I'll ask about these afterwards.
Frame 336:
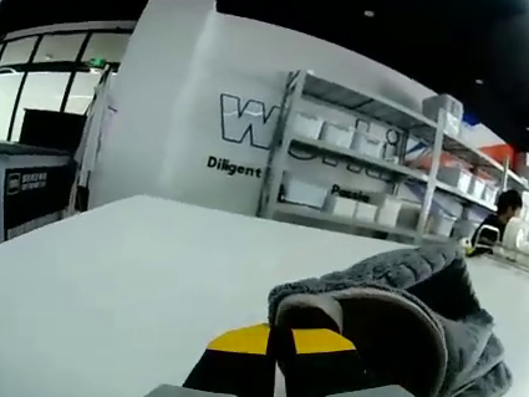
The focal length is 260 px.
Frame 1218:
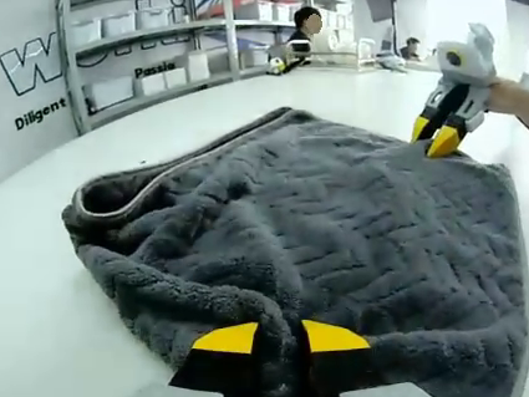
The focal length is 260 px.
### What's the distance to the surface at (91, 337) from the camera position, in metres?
0.12 m

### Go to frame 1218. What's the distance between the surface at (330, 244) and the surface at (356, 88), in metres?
0.71 m

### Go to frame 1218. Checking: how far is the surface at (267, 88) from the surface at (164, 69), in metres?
2.24 m

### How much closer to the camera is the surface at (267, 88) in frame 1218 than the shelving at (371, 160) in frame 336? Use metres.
1.37 m

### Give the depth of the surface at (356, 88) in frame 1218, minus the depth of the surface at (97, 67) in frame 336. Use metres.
-1.74 m

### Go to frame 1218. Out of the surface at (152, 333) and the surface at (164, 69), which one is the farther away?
the surface at (164, 69)

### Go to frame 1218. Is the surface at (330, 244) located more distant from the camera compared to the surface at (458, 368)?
yes

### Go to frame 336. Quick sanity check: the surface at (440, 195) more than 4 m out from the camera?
no

